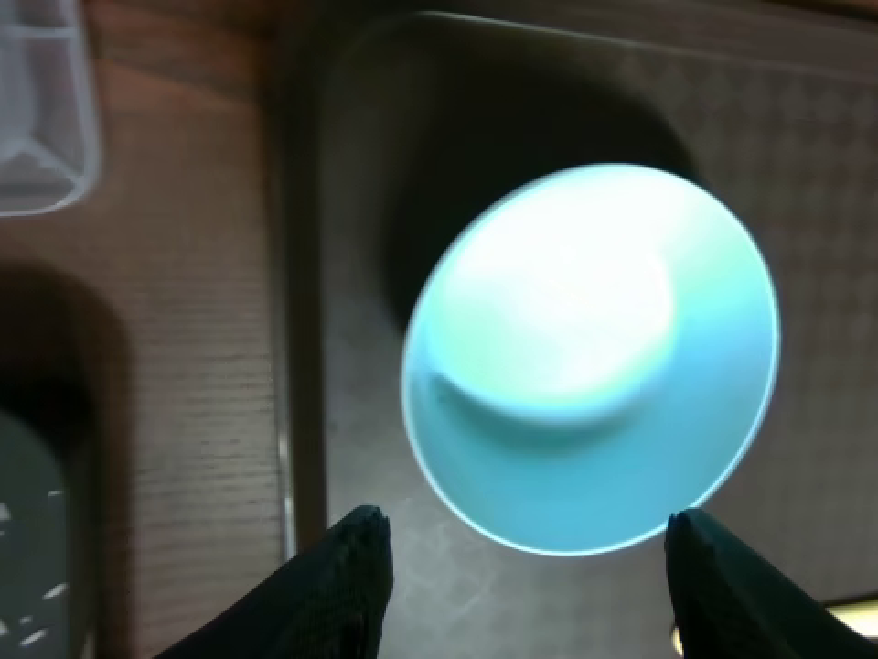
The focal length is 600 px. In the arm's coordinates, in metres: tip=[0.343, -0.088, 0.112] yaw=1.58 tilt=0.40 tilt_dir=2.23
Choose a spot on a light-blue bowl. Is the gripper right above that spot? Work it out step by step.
Light-blue bowl: at (566, 482)
Spot straight below the gripper: (425, 374)
Error right in the picture ≈ 0.049 m
Error up in the picture ≈ -0.043 m
Picture right, in the arm's axes = (cos(yaw), sin(yaw)) = (cos(1.58), sin(1.58)) = (-0.009, 1.000)
Picture up, in the arm's axes = (-sin(yaw), cos(yaw)) = (-1.000, -0.009)
Move = error right × picture right + error up × picture up = 0.049 × (-0.009, 1.000) + (-0.043) × (-1.000, -0.009) = (0.043, 0.049) m
New position = tip + move = (0.343, -0.088) + (0.043, 0.049) = (0.386, -0.039) m
Distance to move = √(0.043² + 0.049²) = 0.065 m
Lined up (within 0.02 m)? 0.065 ≥ 0.02, so no
